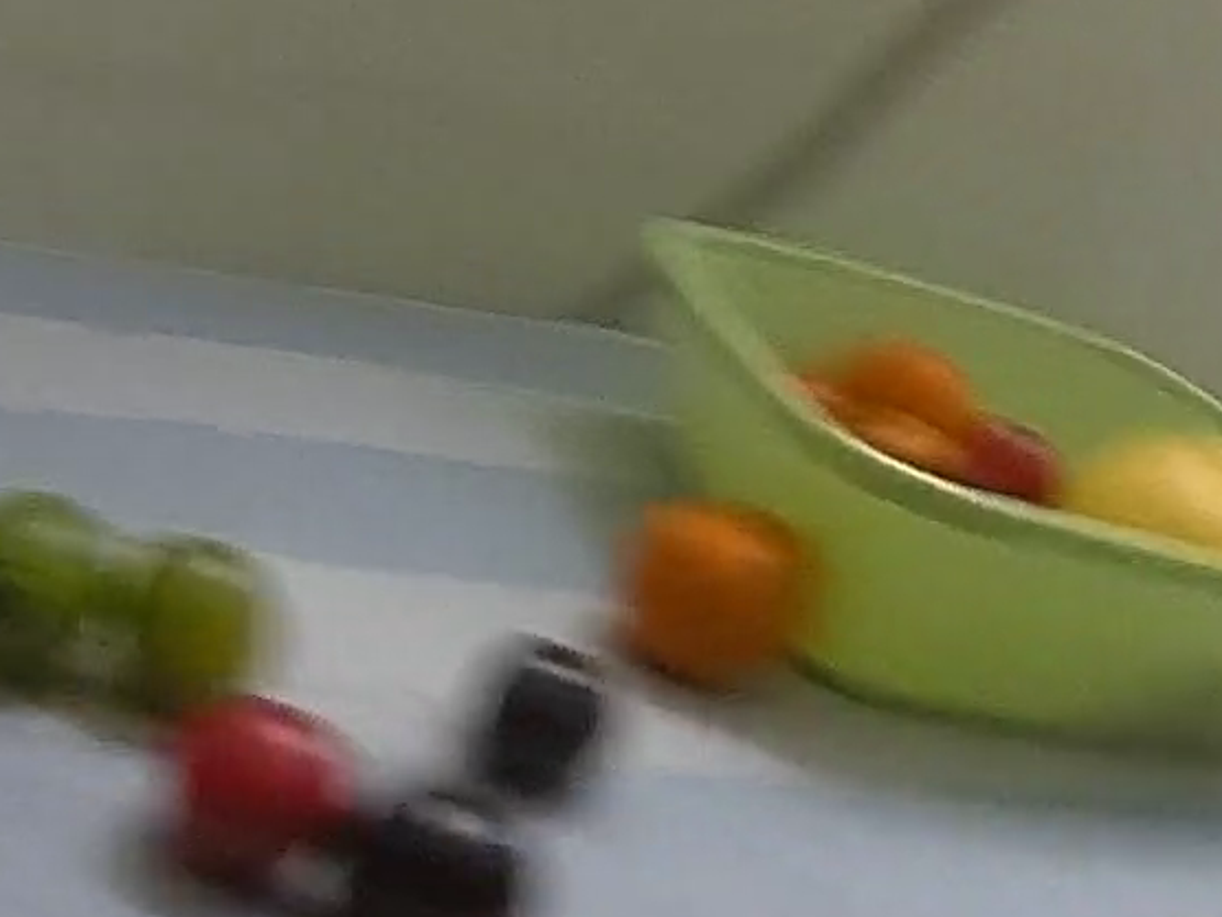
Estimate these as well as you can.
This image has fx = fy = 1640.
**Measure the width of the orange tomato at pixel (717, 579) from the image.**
Maybe 3.5 centimetres.

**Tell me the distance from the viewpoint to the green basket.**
Close to 31.7 centimetres.

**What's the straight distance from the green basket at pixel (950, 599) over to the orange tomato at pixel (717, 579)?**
Roughly 4.7 centimetres in a straight line.

